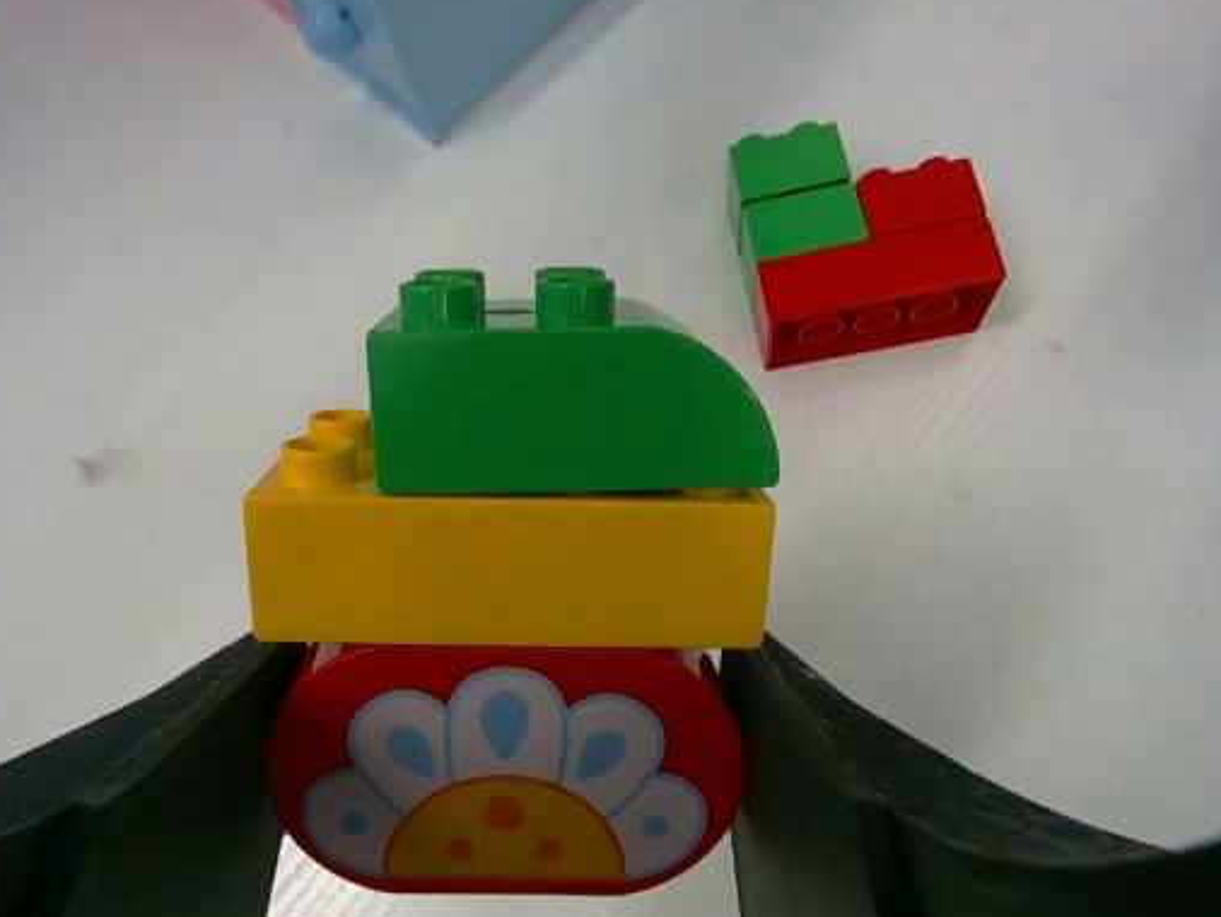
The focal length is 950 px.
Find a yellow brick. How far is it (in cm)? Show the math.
Location: (351, 563)
Endpoints: (246, 528), (770, 540)
Span in the image = √((770 - 246)² + (540 - 528)²) = 524 px
Real span ≈ 6.2 cm
Depth = focal length · real span / span in the image = 950 · 6.2 / 524 = 11.2 cm
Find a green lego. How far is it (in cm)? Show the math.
Location: (565, 392)
Endpoints: (370, 384), (742, 377)
Span in the image = √((742 - 370)² + (384 - 377)²) = 372 px
Real span ≈ 4.2 cm
Depth = focal length · real span / span in the image = 950 · 4.2 / 372 = 10.7 cm
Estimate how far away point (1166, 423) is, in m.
0.260
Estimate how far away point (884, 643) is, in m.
0.257
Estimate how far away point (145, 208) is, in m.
0.345
